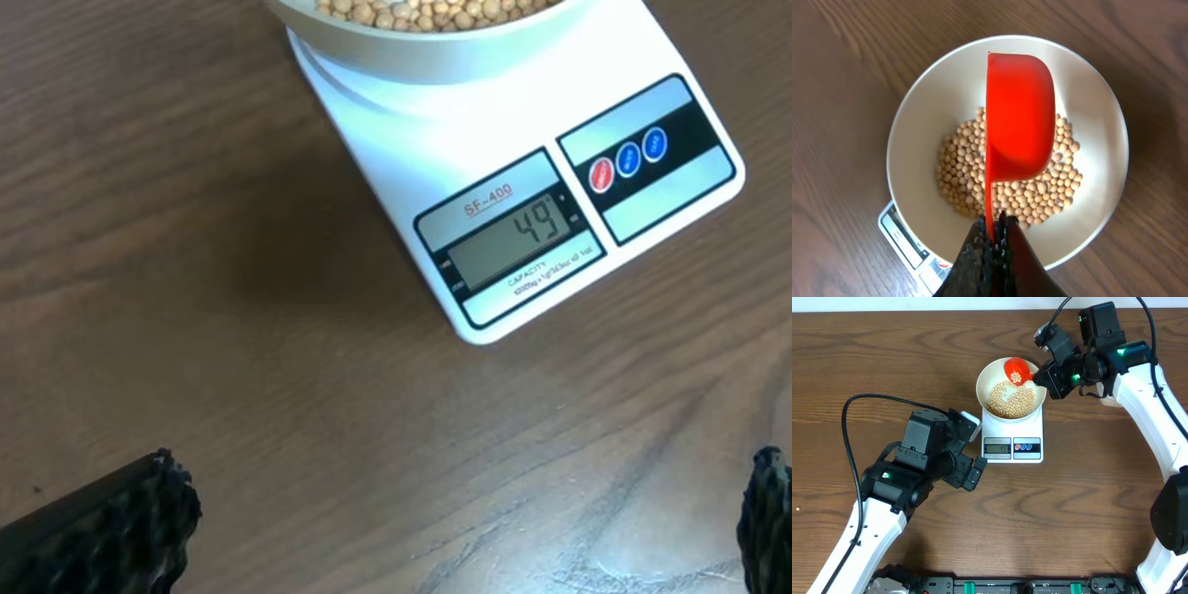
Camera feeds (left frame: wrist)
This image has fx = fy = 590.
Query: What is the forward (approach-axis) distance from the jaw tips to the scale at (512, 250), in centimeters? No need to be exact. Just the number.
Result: 16
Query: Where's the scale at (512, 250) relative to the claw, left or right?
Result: right
